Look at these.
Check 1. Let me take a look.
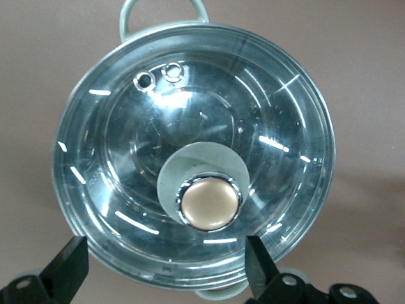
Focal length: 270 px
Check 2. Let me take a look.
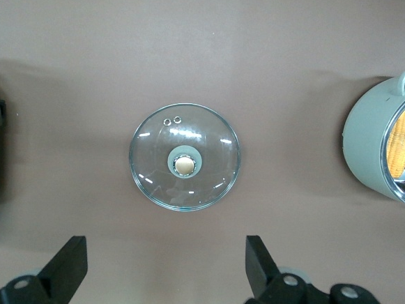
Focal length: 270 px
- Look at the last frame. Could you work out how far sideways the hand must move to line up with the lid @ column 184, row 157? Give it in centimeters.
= 1.0 right
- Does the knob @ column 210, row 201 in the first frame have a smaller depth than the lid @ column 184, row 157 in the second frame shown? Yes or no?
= yes
